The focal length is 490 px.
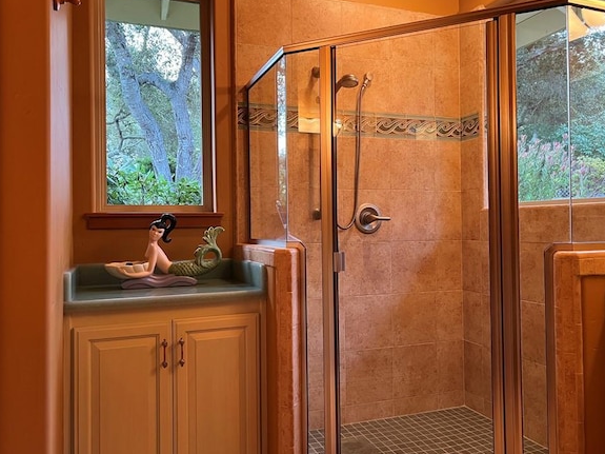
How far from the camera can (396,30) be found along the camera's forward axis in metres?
1.87

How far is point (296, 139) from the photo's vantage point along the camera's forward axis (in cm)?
208

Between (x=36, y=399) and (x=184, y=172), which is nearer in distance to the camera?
(x=36, y=399)

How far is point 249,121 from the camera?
2.39 m

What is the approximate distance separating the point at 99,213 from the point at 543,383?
74.4 inches

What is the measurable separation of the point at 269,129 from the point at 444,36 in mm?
864

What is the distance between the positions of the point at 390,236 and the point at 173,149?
1145 mm

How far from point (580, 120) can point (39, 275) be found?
1.86m

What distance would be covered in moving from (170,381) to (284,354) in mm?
429

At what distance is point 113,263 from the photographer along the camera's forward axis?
2.06 meters

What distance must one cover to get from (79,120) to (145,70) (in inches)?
16.6

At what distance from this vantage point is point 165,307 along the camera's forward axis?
181 cm

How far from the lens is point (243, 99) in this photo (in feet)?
7.84

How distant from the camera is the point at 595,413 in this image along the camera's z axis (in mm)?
1580

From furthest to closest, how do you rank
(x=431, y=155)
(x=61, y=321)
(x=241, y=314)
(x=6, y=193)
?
(x=431, y=155)
(x=241, y=314)
(x=61, y=321)
(x=6, y=193)

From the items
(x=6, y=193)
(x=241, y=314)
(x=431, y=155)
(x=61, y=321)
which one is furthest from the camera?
(x=431, y=155)

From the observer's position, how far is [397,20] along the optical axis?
2733mm

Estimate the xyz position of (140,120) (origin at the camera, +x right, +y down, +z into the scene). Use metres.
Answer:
(-0.78, -0.51, 2.34)

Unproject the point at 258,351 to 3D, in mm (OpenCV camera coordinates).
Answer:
(-176, 493, 1940)

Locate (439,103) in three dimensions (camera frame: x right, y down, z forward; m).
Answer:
(0.66, -0.59, 2.35)

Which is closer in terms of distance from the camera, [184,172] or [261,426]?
[261,426]

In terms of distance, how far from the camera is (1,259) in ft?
4.23

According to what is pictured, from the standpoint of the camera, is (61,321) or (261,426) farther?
(261,426)
